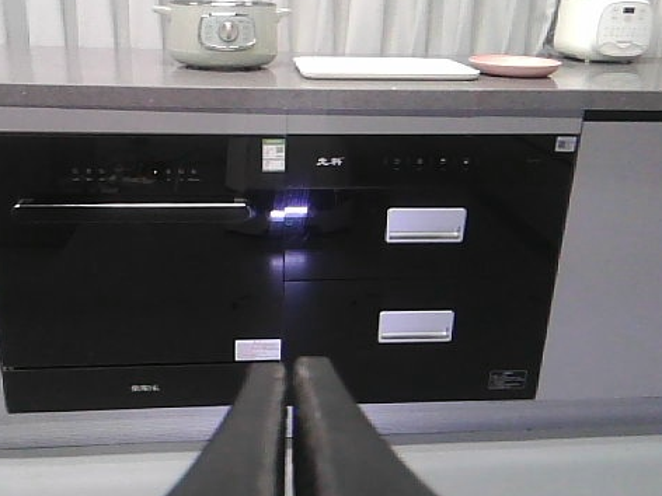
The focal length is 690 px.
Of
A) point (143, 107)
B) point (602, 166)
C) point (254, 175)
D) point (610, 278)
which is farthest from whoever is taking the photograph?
point (610, 278)

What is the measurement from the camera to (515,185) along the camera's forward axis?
1.450m

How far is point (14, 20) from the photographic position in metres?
1.771

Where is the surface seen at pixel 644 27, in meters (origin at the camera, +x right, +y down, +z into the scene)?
(0.781, -0.554, 1.793)

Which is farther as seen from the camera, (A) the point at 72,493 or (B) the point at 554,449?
(B) the point at 554,449

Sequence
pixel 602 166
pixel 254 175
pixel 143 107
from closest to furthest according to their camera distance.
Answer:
pixel 143 107 < pixel 254 175 < pixel 602 166

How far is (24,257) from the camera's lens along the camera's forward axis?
132.8 cm

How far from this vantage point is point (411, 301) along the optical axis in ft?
4.987

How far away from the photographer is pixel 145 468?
4.947 ft

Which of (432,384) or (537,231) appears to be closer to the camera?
(537,231)

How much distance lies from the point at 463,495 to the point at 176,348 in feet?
2.234

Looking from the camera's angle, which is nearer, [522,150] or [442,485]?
[522,150]

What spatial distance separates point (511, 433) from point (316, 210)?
74.7 centimetres

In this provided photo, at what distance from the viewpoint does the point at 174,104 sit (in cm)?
127.3

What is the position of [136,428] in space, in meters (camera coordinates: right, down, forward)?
(-0.434, 0.403, 1.536)

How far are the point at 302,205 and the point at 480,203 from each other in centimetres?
37.0

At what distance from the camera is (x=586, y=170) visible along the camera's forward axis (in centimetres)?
145.5

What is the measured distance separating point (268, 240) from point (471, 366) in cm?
56.4

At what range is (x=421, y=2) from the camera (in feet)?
6.142

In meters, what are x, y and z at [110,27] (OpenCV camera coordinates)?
(-0.588, -0.589, 1.805)

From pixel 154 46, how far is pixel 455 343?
1094 mm

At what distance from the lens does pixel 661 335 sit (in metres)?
1.640

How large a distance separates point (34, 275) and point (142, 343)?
262 millimetres
